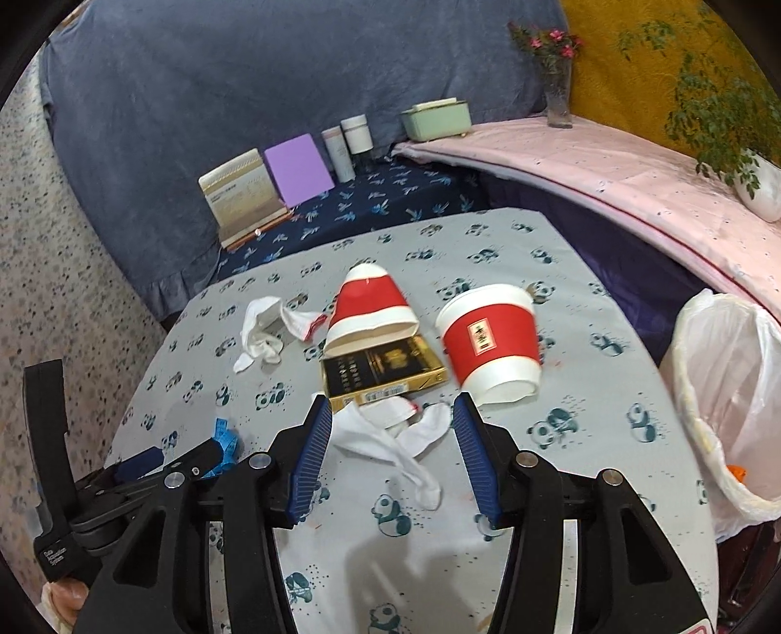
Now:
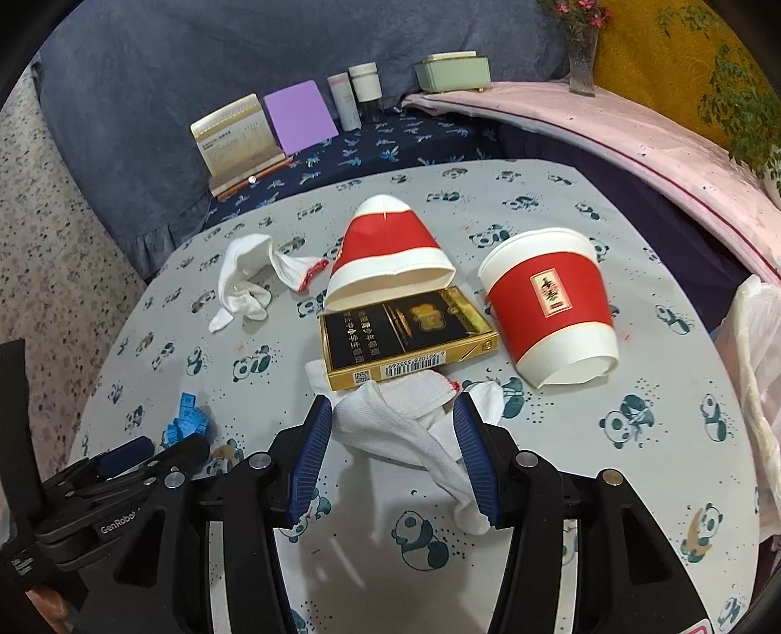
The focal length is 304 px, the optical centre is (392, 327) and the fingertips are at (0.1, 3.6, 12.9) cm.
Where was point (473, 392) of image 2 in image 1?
[429, 412]
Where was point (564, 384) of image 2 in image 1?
[499, 402]
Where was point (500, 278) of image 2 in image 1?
[449, 327]
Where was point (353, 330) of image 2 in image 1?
[343, 370]
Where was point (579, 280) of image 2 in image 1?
[506, 325]
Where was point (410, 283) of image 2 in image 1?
[385, 334]
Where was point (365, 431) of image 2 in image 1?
[352, 435]
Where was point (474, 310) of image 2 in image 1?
[431, 352]
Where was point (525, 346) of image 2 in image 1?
[464, 376]
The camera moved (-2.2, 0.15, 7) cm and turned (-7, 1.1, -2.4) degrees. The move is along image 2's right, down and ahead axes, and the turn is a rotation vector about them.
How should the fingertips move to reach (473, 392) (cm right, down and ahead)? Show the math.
In image 1: (429, 412)
Lens distortion: small
Without the rotation = (429, 412) rotated by (7, -1.1, 2.4) degrees = (419, 374)
Shift in x = 419 - 473 = -54 px
Pixels from centre = 419 - 392 = 27 px
Depth = (focal length · move right - pixels from centre · move ahead) / shift = (304 · (-2.2) - 27 · 7) / (-54) = (-668.8 - 189) / (-54) = -857.8 / (-54) = 15.9 cm
Right of the camera ≈ 4.4 cm
Down from the camera ≈ 3.5 cm
Offset = (right, down, depth) - fingertips = (4.4, 3.5, 15.9) - (0.1, 3.6, 12.9) = (4.3, -0.1, 3.0) cm
Between the fingers? no
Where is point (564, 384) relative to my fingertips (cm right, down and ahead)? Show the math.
In image 1: (499, 402)
Lens distortion: too large to triangulate
Estimated depth ≈ 14.2 cm
Right of the camera ≈ 9.2 cm
Down from the camera ≈ 3.0 cm
Offset = (right, down, depth) - fingertips = (9.2, 3.0, 14.2) - (0.1, 3.6, 12.9) = (9.1, -0.6, 1.3) cm
Between the fingers? no
